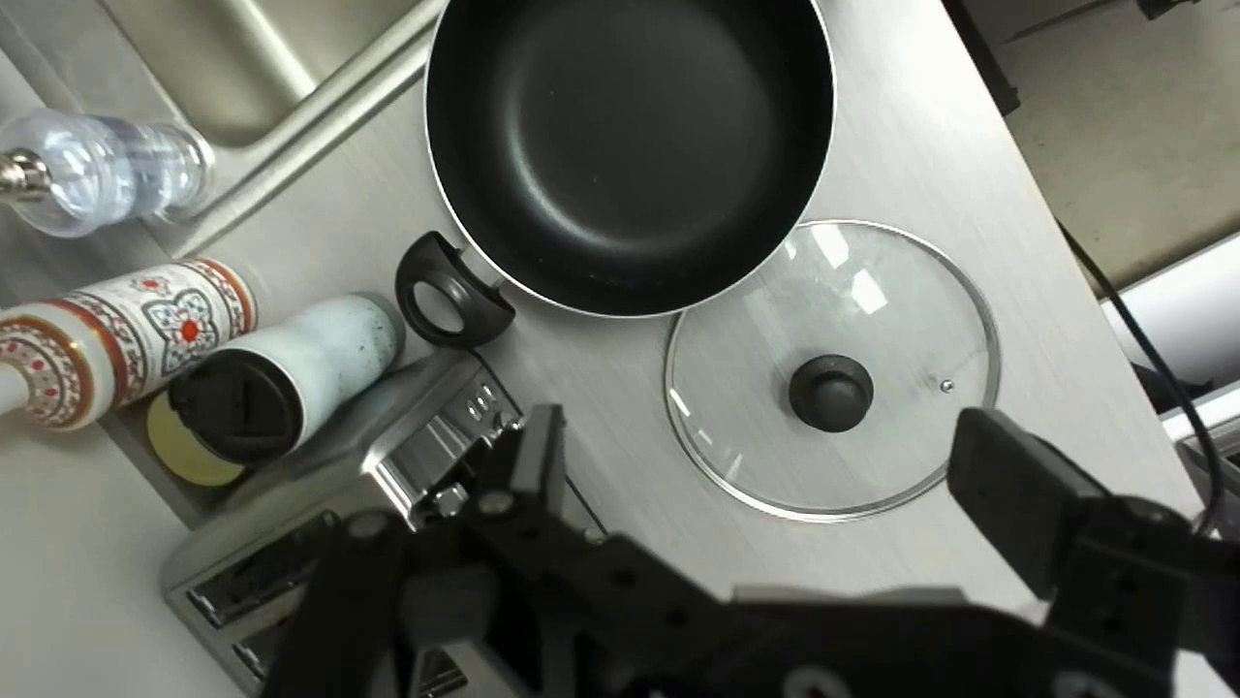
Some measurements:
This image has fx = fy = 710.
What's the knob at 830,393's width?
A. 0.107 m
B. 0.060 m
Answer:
B
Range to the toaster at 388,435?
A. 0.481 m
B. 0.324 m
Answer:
A
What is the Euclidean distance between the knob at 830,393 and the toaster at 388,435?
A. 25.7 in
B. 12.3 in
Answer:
B
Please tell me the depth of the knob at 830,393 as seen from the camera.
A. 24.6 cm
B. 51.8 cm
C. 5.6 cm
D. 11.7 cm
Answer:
B
